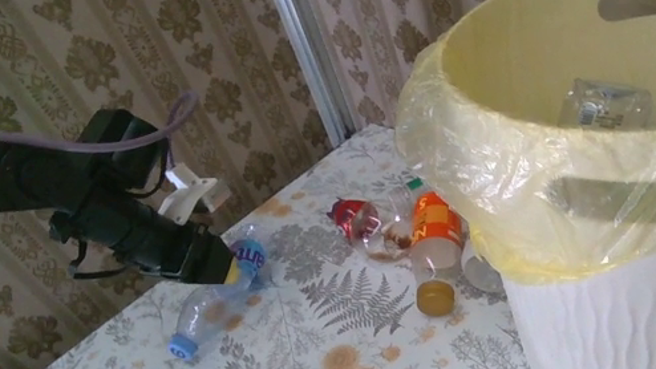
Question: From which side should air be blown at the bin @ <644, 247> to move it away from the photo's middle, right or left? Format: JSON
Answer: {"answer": "left"}

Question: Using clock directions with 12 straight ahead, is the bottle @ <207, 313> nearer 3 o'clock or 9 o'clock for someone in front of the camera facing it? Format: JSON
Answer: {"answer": "3 o'clock"}

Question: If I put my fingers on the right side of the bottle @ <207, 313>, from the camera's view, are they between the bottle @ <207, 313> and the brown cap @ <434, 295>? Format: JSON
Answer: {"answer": "yes"}

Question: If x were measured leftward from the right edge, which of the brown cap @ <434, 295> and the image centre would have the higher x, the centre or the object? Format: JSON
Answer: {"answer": "the centre"}

